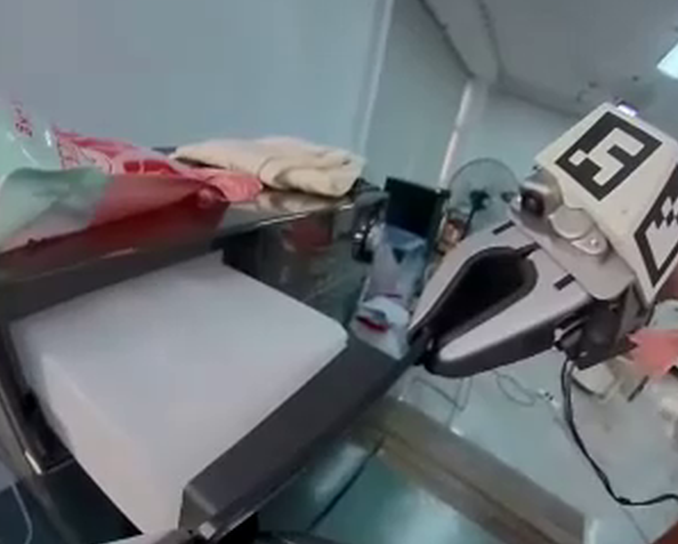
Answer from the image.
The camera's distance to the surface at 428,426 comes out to 1.7 m.
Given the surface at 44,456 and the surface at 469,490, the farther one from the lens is the surface at 469,490.
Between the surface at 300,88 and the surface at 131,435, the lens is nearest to the surface at 131,435.
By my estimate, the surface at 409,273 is 2.0 m from the camera.
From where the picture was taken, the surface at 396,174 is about 3.3 m away.
